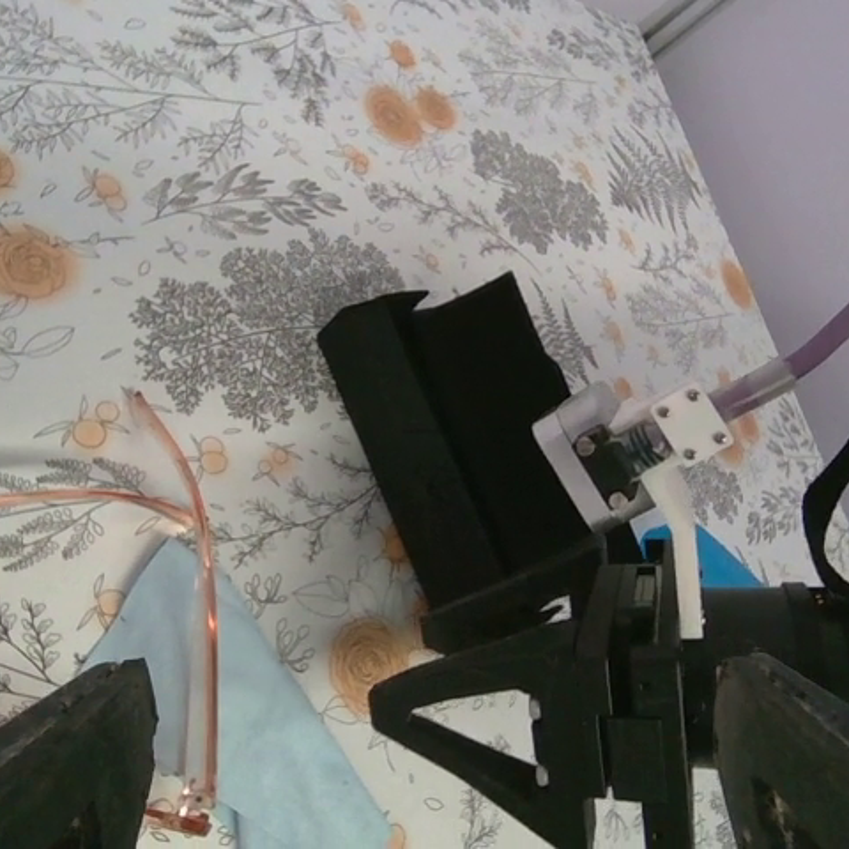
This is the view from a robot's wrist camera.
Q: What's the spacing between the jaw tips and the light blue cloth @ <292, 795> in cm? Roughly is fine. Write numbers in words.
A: Twenty-one centimetres
